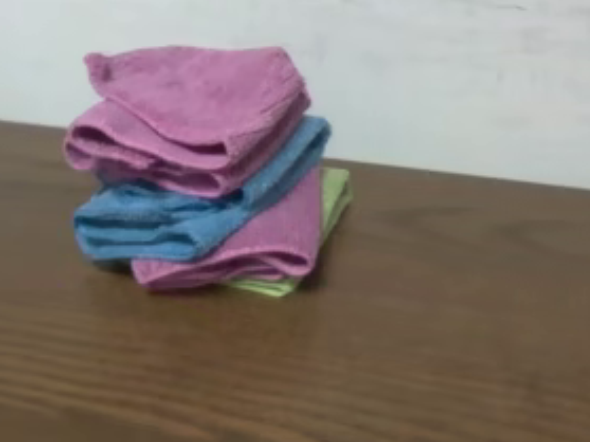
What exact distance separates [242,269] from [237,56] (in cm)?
14.7

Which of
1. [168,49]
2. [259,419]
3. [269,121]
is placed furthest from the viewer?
[168,49]

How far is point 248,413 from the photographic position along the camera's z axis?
34.5cm

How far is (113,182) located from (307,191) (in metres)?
0.125

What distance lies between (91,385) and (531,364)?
9.47 inches

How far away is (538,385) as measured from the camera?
0.363 m

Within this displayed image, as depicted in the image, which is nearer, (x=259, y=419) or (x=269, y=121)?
(x=259, y=419)

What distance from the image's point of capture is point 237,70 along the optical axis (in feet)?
1.487

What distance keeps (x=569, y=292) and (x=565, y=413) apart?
124mm

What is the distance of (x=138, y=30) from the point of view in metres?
0.668

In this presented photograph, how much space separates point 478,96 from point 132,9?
1.073 feet

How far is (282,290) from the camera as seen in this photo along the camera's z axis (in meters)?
0.437

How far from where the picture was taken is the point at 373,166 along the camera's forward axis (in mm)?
629

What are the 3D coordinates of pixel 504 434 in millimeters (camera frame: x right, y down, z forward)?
(105, 107, 330)

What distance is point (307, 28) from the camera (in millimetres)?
627

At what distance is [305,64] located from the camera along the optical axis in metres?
0.639

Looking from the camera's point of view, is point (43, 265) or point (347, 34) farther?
point (347, 34)

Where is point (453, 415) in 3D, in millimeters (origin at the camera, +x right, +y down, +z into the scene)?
(82, 100, 343)

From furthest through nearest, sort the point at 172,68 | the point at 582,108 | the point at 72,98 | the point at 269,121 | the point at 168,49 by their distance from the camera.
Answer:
the point at 72,98, the point at 582,108, the point at 168,49, the point at 172,68, the point at 269,121

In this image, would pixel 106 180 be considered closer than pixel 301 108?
Yes

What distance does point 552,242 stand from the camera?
50.7cm

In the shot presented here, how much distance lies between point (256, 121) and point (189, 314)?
0.122 meters

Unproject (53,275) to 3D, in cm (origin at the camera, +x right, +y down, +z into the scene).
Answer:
(-15.3, 3.6, 45.7)
